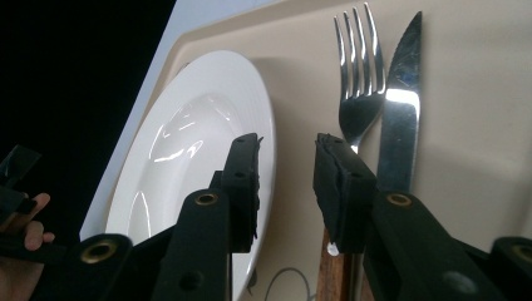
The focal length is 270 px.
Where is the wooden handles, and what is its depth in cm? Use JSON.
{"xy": [330, 276], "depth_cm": 10.9}
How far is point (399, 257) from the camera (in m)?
0.054
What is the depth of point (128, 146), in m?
0.408
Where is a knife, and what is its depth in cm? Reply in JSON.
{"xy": [400, 107], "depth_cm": 11.6}
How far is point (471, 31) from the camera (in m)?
0.107
